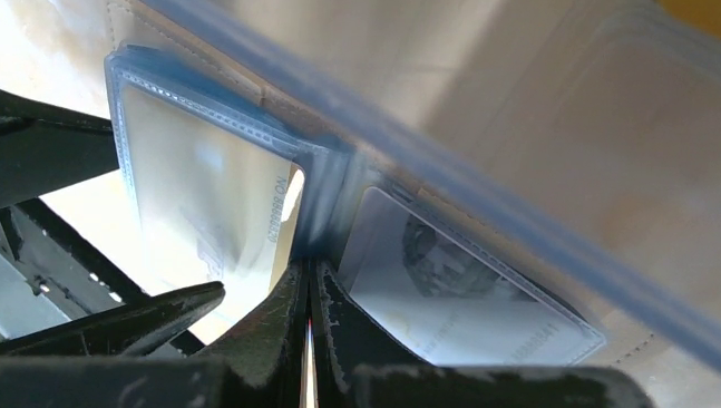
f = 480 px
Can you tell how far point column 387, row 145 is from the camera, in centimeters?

10.8 cm

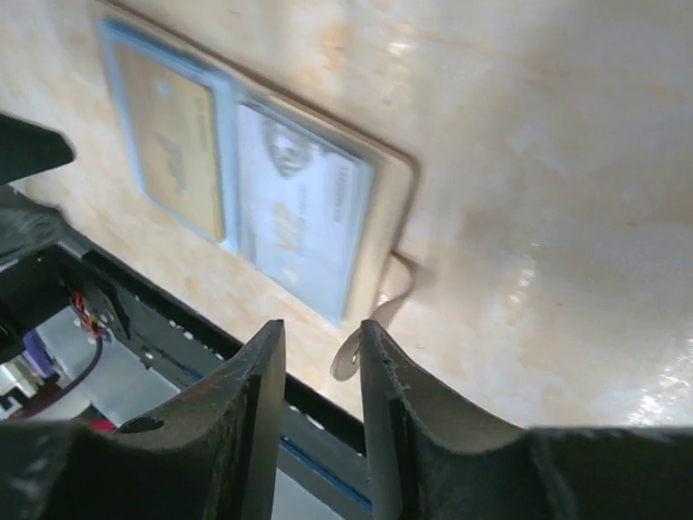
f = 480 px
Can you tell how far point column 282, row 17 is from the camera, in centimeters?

15.1 cm

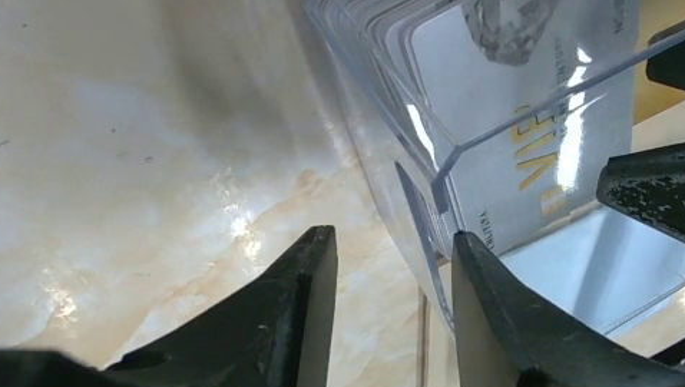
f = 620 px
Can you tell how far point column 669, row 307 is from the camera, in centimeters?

34.8 cm

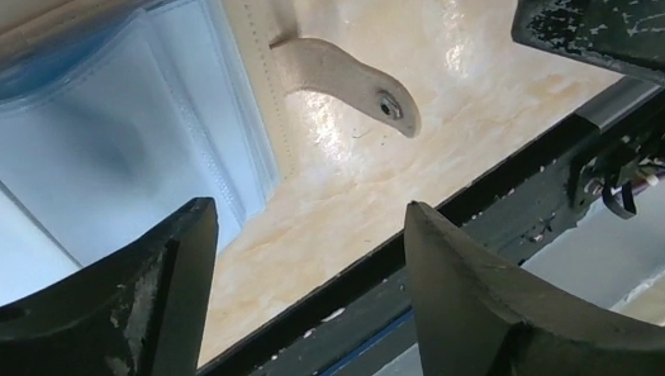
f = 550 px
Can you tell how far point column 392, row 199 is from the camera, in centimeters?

27.8 cm

